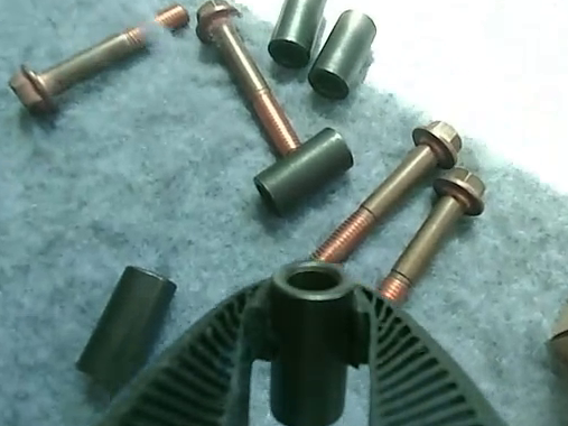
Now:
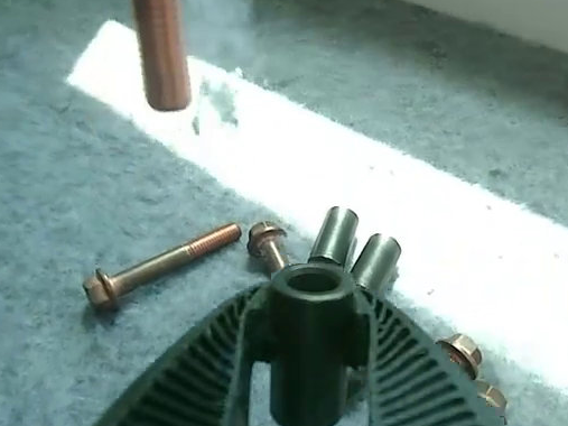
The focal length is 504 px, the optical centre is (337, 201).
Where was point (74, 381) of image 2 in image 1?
[22, 188]
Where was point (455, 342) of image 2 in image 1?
[433, 129]
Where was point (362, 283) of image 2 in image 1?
[331, 69]
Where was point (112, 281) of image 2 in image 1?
[42, 79]
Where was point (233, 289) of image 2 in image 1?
[186, 84]
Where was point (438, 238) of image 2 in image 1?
[421, 15]
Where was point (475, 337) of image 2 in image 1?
[455, 126]
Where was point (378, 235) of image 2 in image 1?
[349, 13]
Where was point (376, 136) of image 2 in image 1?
out of view
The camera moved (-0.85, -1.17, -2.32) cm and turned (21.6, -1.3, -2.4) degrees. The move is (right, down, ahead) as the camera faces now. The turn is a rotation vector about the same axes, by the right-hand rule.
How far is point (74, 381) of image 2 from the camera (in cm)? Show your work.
Same point in image 1: (22, 188)
Lens distortion: small
With the camera's turn undone = (22, 188) rotated by (-21.6, 1.3, 2.4) degrees = (17, 370)
Parallax in x = 17 - 74 = -57 px
Pixels from centre = 17 - 337 = -320 px
Depth = (focal length * move right - pixels from centre * move ahead) / parallax = (504 * (-0.85) - (-320) * (-2.32)) / (-57) = (-428.4 - 742.4) / (-57) = -1170.8 / (-57) = 20.5 cm
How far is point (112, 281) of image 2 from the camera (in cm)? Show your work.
Same point in image 1: (42, 79)
Lens distortion: small
With the camera's turn undone = (42, 79) rotated by (-21.6, 1.3, 2.4) degrees = (65, 260)
Parallax in x = 65 - 112 = -47 px
Pixels from centre = 65 - 337 = -272 px
Depth = (focal length * move right - pixels from centre * move ahead) / parallax = (504 * (-0.85) - (-272) * (-2.32)) / (-47) = (-428.4 - 631.04) / (-47) = -1059.44 / (-47) = 22.5 cm
